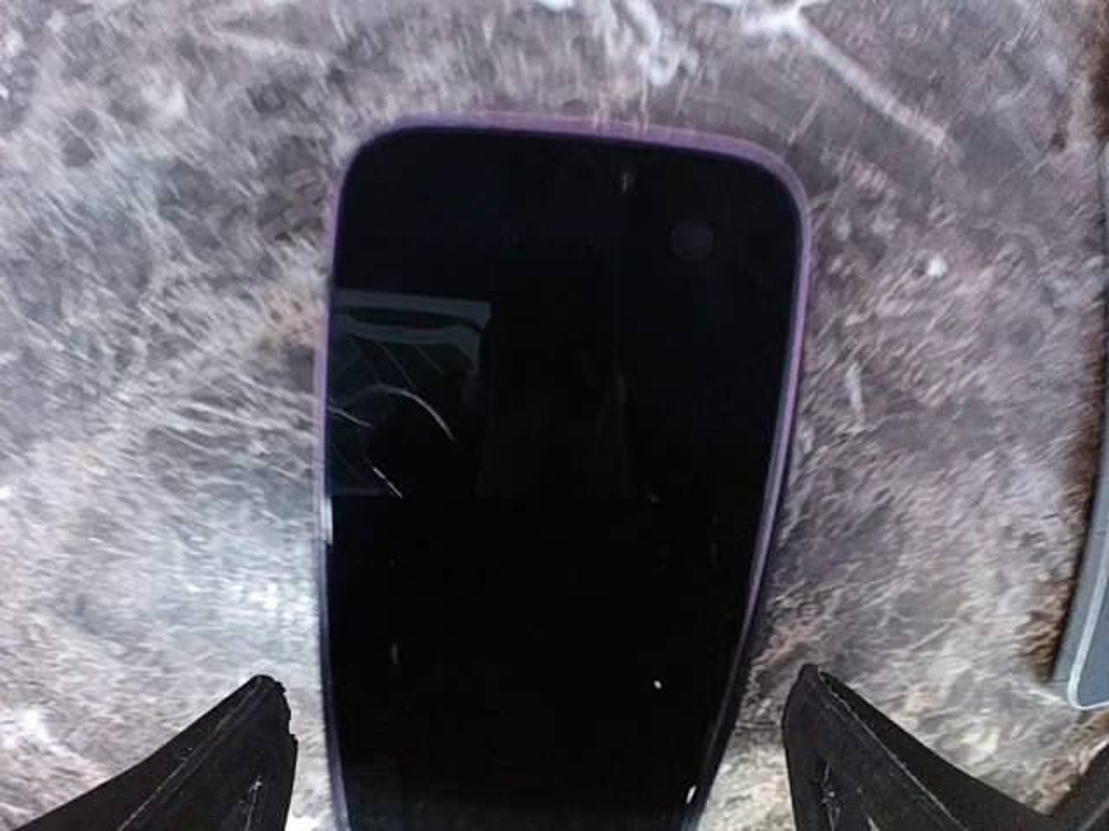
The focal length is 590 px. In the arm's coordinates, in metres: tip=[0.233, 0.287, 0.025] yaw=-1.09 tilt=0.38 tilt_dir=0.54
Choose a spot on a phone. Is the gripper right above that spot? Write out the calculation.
Phone: pixel (560, 355)
Going straight down, the gripper lands at: (541, 700)
Error right in the image ~ 0.003 m
Error up in the image ~ 0.060 m
Image right, in the arm's axes = (cos(yaw), sin(yaw)) = (cos(-1.09), sin(-1.09)) = (0.462, -0.887)
Image up, in the arm's axes = (-sin(yaw), cos(yaw)) = (0.887, 0.462)
Move = error right * image right + error up * image up = 0.003 * (0.462, -0.887) + 0.060 * (0.887, 0.462) = (0.055, 0.025) m
Target = tip + move = (0.233, 0.287) + (0.055, 0.025) = (0.288, 0.312) m
Distance to move = sqrt(0.055**2 + 0.025**2) = 0.060 m
Lined up (within 0.02 m)? 0.060 >= 0.02, so no
